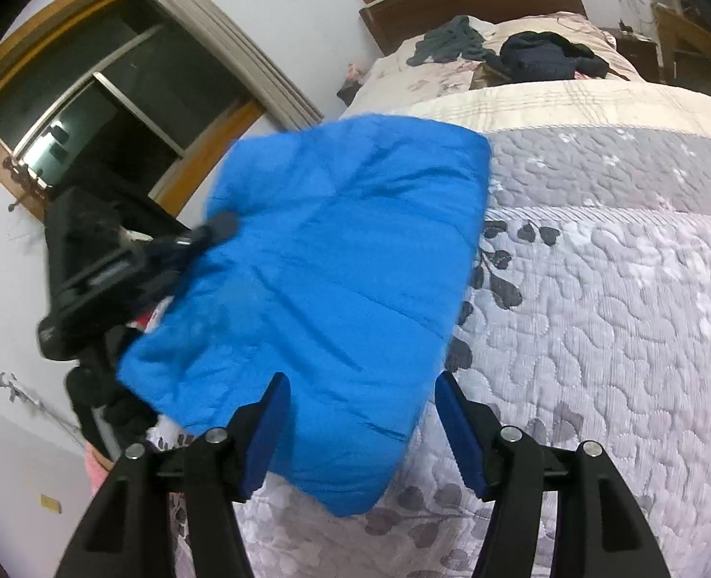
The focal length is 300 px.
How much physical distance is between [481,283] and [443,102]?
386mm

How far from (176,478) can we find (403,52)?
242.5cm

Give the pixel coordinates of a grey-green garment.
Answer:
[449,39]

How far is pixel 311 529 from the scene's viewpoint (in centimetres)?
18.6

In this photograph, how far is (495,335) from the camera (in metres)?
0.198

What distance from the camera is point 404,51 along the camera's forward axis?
164.0 centimetres

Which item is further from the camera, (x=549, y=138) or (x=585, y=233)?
(x=549, y=138)

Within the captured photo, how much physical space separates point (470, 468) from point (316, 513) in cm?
19.4

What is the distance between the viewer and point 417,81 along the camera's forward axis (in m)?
1.378

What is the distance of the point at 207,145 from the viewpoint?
1492 millimetres

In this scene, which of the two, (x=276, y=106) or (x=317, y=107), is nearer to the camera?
(x=276, y=106)

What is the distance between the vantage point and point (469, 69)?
1.182m

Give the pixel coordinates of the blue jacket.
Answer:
(333, 271)

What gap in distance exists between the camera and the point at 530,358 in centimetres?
17.4

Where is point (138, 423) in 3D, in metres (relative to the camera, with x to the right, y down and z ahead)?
(-0.170, 0.102, 0.166)

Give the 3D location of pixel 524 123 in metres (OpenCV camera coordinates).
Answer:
(0.214, -0.216, 0.292)

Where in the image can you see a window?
[87, 116]

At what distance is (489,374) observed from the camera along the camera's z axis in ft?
0.611

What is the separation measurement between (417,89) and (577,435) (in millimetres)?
1684
